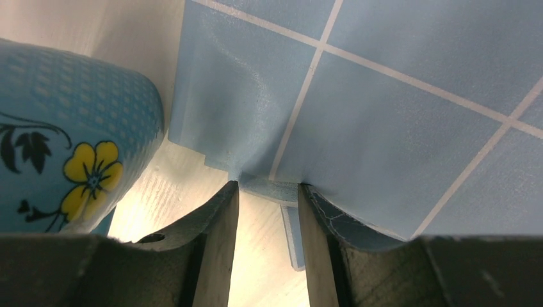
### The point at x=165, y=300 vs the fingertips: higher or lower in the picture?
lower

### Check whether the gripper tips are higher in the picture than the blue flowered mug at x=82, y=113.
no

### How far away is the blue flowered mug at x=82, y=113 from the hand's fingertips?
90 millimetres

